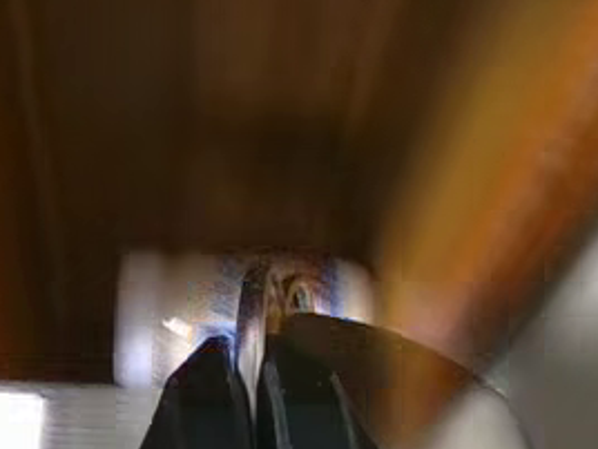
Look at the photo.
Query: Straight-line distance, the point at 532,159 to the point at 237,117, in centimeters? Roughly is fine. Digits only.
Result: 24
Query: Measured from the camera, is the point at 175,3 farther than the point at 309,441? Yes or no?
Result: yes
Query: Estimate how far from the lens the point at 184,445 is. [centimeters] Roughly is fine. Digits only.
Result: 8
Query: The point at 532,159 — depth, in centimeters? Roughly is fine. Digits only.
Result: 21
